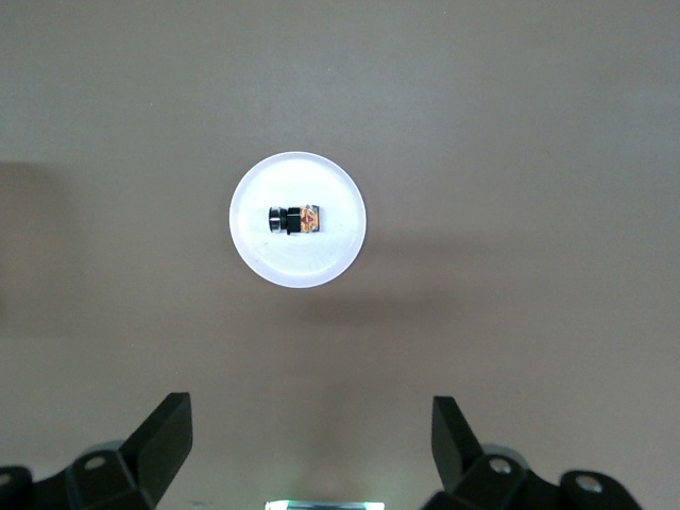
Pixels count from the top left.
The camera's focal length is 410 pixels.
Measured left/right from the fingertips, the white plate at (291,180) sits 5 cm to the left.
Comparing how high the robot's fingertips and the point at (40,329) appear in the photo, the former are lower.
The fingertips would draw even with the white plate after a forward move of 41 cm.
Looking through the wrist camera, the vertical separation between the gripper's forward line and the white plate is 12 cm up.
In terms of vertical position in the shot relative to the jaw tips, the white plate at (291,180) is further up.
